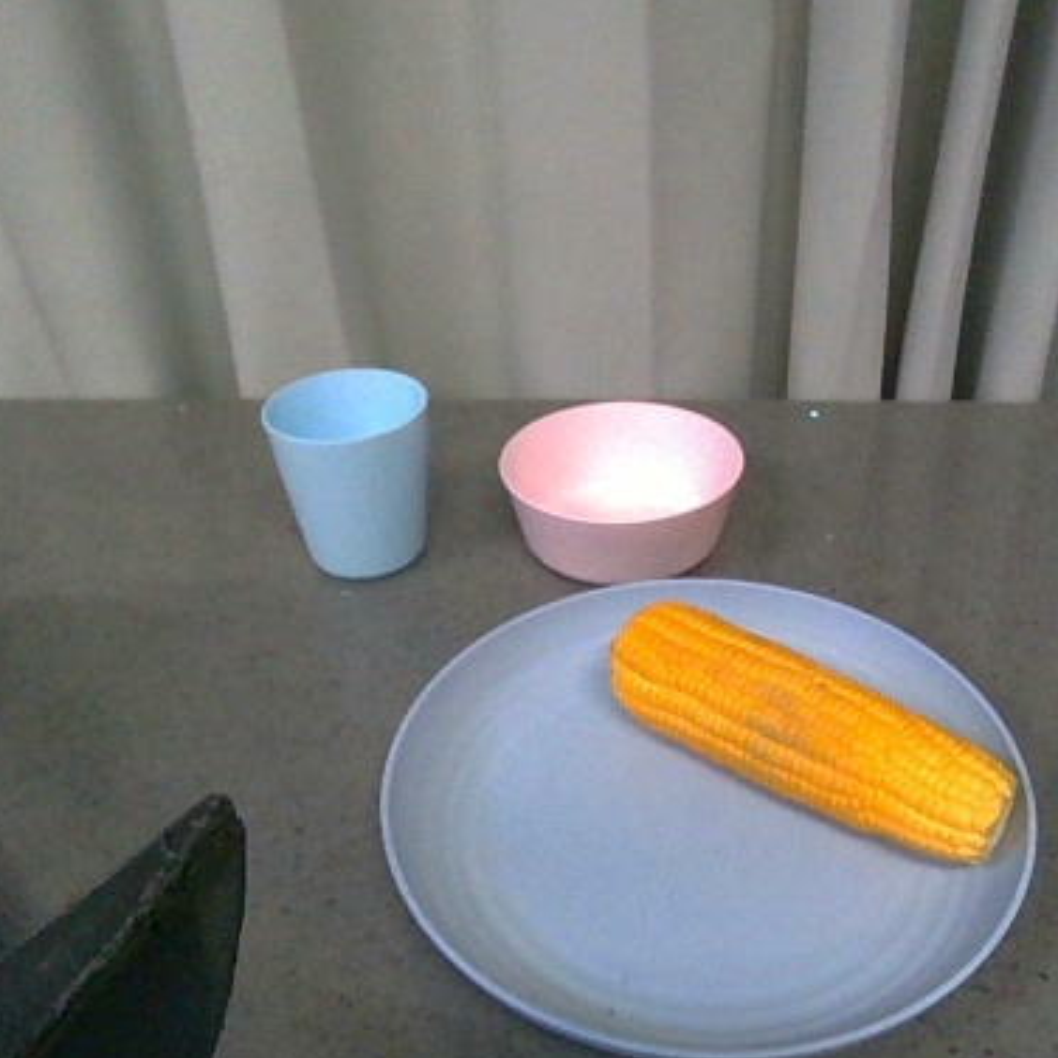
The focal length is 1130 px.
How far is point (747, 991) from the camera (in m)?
0.348
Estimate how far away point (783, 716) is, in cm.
39.4
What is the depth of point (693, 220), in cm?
65.8
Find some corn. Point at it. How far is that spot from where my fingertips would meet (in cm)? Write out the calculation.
Where the fingertips would meet: pixel (699, 822), depth ~ 10.0 cm
Corn: pixel (733, 696), depth ~ 40.3 cm
Ahead = object depth - fingertip depth = 40.3 - 10.0 = 30.3 cm
Right of the fingertips ~ 3.6 cm
Down from the fingertips ~ 2.3 cm
Distance = sqrt(ahead**2 + right**2 + down**2) = sqrt(30.3**2 + 3.6**2 + 2.3**2) = 30.6 cm
